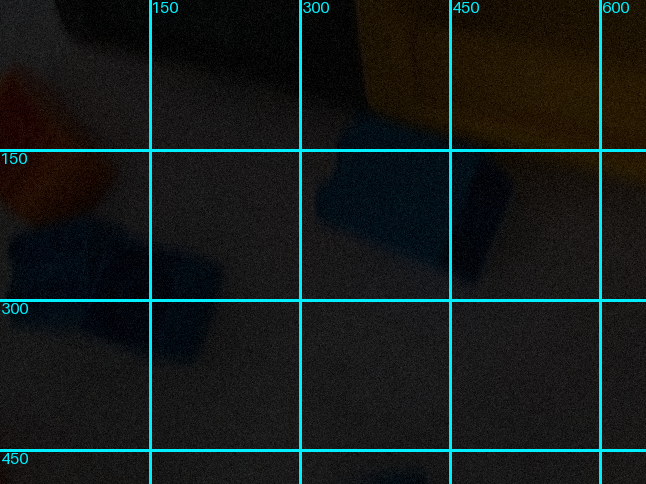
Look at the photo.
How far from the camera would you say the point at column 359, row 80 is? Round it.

21 centimetres.

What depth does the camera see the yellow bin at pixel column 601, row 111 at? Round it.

18 centimetres.

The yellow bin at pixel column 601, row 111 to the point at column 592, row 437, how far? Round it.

8 centimetres.

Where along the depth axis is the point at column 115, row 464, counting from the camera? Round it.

27 centimetres.

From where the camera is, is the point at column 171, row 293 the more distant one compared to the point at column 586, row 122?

Yep.

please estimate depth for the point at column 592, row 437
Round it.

20 centimetres.

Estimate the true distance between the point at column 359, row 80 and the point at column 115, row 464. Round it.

15 centimetres.

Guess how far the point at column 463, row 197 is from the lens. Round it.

20 centimetres.

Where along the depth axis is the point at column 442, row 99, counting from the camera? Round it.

20 centimetres.

